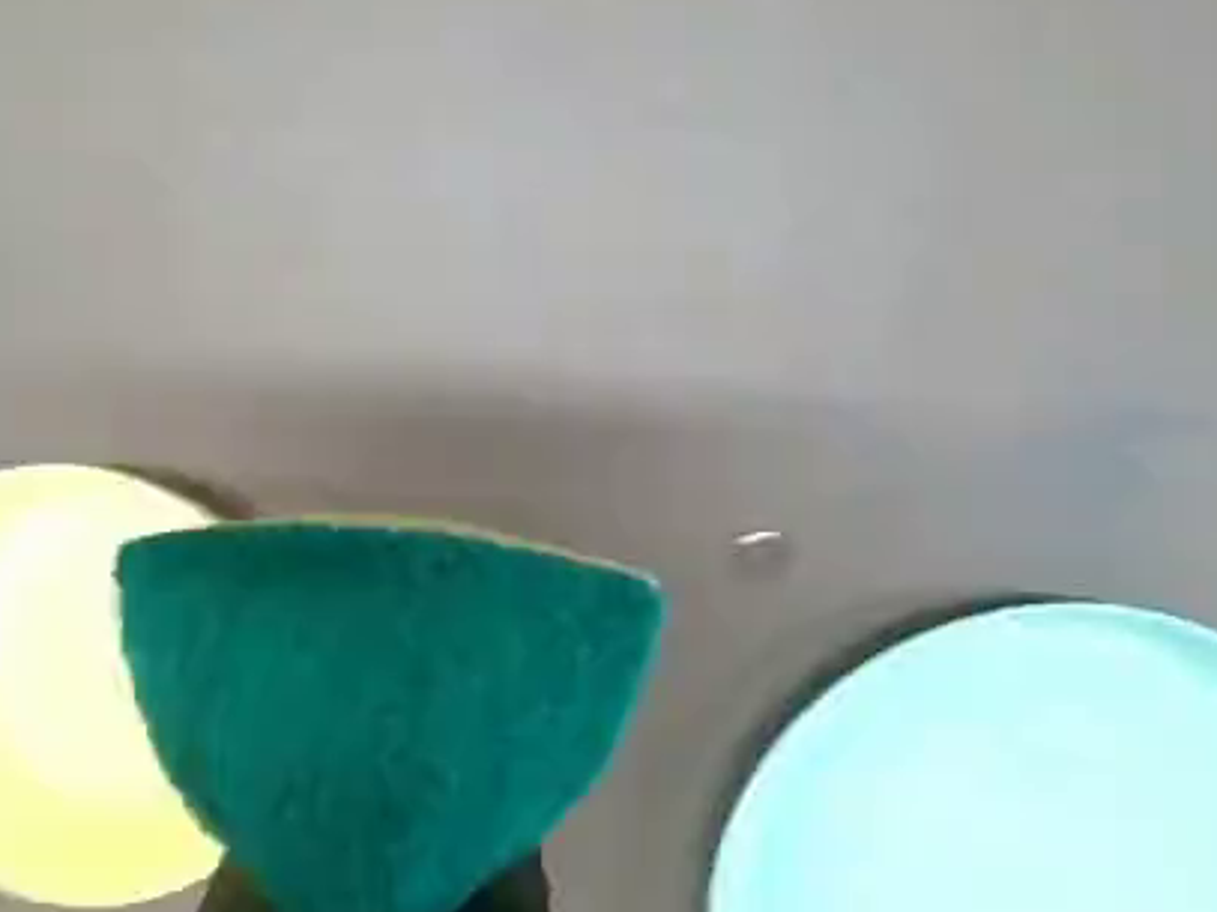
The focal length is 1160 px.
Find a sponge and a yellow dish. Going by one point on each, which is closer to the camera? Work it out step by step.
Sponge: at (387, 710), depth ≈ 12.0 cm
Yellow dish: at (16, 683), depth ≈ 33.7 cm
Compare the depths: 12.0 < 33.7
Answer: sponge
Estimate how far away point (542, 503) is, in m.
0.326
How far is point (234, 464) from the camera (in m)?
0.329
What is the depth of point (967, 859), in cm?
33.5
